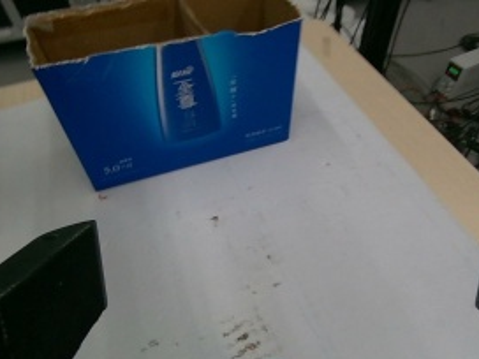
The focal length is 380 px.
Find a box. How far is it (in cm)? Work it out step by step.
Pixel: (166, 73)
Opposite edges: (52, 104), (297, 60)
Size in the image = √((297 − 52)² + (104 − 60)²) = 249 px
Physical size ≈ 24.4 cm
Distance from the camera = focal length × physical size ÷ size in the image = 380 × 24.4 ÷ 249 = 37.2 cm
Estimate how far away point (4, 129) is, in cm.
51.6
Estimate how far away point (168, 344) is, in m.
0.343
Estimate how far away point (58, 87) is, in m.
0.338
